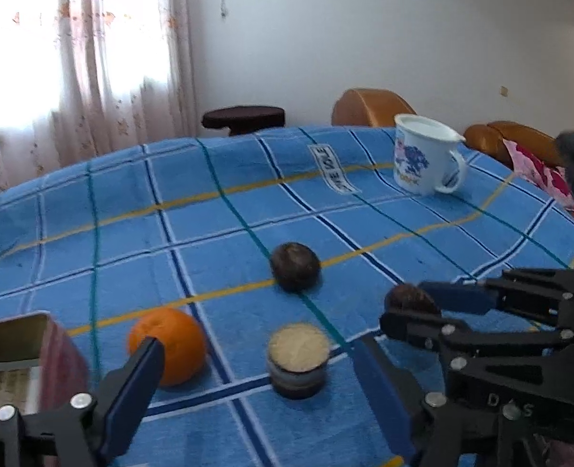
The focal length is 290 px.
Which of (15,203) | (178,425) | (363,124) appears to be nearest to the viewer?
(178,425)

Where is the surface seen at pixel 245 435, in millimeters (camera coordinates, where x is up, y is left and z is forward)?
(-103, 19, 122)

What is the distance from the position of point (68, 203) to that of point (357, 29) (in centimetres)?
246.0

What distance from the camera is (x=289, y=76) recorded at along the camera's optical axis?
2167 millimetres

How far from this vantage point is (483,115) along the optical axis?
2115mm

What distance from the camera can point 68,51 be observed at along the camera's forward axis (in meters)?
0.801

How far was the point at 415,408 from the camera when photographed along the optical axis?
0.216 ft

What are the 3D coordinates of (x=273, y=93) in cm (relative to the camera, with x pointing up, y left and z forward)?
(118.1, 8.8, 224.8)

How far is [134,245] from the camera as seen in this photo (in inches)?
10.18

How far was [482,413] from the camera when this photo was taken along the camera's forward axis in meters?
0.060

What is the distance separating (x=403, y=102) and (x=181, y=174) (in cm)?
134.2

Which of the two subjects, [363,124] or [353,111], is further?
[353,111]

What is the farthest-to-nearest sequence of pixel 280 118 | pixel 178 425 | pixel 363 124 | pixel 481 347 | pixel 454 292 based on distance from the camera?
1. pixel 280 118
2. pixel 363 124
3. pixel 454 292
4. pixel 178 425
5. pixel 481 347

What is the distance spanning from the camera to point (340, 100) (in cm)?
167.9

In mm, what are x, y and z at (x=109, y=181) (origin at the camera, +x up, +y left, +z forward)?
(69, 214, 306)

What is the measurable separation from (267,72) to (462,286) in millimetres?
2442

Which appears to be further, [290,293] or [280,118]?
[280,118]

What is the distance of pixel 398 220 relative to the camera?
313 millimetres

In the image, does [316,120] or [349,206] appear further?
[316,120]

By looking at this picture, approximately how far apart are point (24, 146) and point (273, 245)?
3.833ft

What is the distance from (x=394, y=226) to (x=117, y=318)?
0.276m

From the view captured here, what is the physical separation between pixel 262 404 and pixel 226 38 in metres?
2.589

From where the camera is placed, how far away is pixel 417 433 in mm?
60
